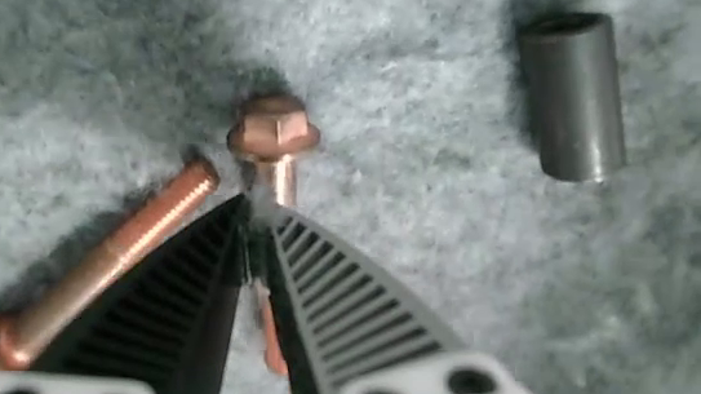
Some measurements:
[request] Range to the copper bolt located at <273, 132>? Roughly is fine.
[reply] 12 centimetres
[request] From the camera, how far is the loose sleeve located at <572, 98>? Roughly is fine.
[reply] 12 centimetres
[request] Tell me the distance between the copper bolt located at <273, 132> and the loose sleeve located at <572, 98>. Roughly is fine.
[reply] 6 centimetres
